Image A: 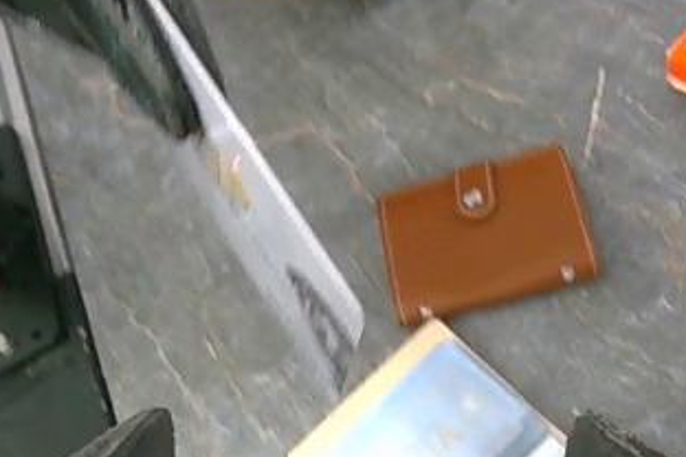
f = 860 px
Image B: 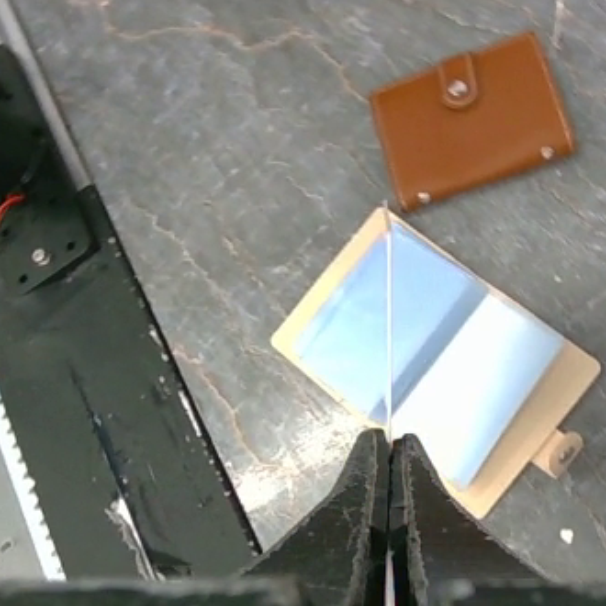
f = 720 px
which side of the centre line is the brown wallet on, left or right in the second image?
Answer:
right
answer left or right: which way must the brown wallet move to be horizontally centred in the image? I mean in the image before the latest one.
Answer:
left
